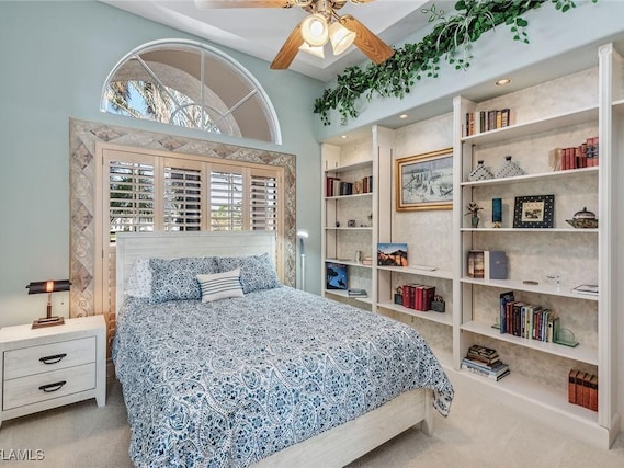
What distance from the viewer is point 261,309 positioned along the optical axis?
2545 millimetres

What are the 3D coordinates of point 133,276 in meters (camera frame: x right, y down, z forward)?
(-1.61, 0.39, 2.98)

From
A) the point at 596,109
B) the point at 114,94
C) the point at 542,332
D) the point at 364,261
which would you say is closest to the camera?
the point at 596,109

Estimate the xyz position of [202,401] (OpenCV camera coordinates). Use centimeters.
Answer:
(-45, 69, 135)

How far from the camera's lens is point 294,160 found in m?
4.08

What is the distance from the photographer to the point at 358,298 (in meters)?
3.82

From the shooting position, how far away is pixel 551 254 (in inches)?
99.9

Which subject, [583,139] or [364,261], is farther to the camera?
[364,261]

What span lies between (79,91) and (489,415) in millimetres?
4173

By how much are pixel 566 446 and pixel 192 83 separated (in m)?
4.36

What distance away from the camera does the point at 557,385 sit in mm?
2498

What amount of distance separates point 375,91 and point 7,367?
12.5 ft

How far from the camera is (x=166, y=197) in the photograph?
322cm

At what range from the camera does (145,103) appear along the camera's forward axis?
320 centimetres

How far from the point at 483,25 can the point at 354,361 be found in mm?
2569

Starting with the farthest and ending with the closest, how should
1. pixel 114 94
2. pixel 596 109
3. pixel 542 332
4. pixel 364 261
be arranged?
pixel 364 261, pixel 114 94, pixel 542 332, pixel 596 109

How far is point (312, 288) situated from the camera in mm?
4263

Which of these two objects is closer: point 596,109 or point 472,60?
point 596,109

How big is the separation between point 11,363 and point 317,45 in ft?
9.41

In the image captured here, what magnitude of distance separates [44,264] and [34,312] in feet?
1.29

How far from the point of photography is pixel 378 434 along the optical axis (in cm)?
187

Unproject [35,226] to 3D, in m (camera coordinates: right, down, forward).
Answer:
(-2.21, -0.06, 2.65)

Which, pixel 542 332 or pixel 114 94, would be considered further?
pixel 114 94
